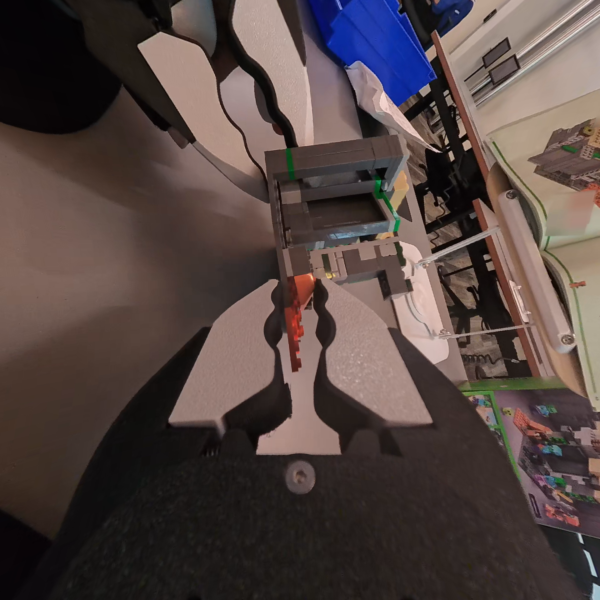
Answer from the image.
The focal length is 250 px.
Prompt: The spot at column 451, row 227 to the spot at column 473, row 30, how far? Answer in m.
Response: Around 3.073 m, point to point.

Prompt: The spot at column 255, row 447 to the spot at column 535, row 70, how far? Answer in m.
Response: Around 5.907 m, point to point.

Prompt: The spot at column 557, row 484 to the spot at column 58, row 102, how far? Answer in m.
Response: Around 0.678 m, point to point.

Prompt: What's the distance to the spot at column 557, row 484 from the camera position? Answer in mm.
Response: Roughly 357 mm.

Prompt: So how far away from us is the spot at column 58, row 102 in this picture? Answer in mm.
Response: Close to 161 mm.

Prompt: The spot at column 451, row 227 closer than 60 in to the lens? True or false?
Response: False.

